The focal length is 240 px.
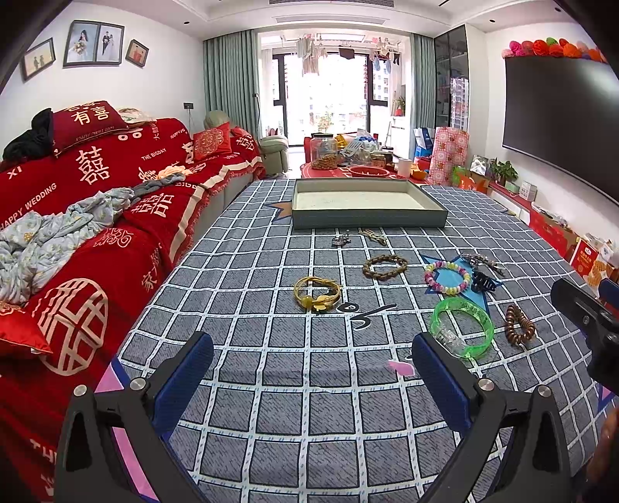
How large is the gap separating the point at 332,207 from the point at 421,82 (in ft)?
11.926

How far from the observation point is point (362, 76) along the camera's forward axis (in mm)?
3549

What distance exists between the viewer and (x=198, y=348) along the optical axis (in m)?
0.092

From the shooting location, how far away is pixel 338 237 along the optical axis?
38.0 centimetres

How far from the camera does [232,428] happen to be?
0.143 meters

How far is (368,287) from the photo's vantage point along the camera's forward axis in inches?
10.95

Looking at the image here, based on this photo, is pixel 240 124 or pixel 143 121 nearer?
pixel 143 121

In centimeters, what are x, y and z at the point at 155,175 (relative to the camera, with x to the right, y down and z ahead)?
(-113.7, -65.2, 137.4)

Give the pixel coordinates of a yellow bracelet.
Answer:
[317, 296]

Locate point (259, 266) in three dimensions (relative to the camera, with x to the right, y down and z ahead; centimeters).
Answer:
(-7.2, 0.2, 32.2)

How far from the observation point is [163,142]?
1.555m

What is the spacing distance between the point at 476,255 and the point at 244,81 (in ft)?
12.140

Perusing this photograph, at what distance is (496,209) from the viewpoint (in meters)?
0.521

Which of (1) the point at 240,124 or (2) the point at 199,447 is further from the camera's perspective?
(1) the point at 240,124

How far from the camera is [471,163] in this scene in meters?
2.271

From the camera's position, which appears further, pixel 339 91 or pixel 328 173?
pixel 339 91

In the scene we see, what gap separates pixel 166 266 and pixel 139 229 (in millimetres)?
195

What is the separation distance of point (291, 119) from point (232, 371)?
500.4cm
